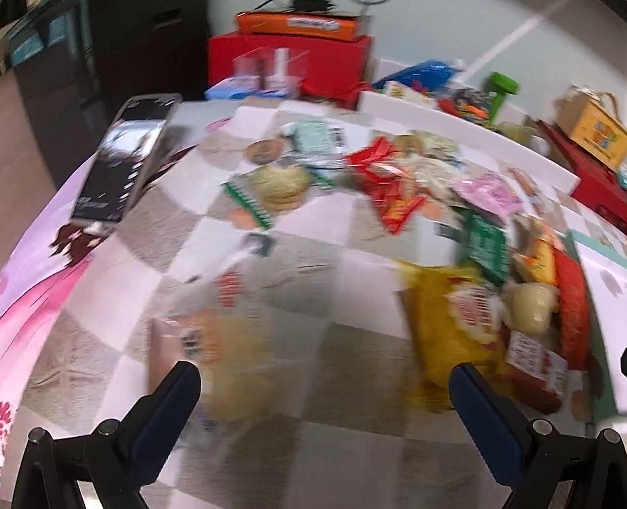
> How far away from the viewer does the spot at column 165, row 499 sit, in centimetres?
10.6 cm.
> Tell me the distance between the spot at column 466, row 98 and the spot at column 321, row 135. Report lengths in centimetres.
45.8 cm.
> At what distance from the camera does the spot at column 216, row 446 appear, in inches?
5.2 in.
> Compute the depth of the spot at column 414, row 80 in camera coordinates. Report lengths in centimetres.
49.5 cm.
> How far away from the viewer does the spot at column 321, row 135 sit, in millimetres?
289 mm.
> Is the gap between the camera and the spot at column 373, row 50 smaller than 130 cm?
Yes.
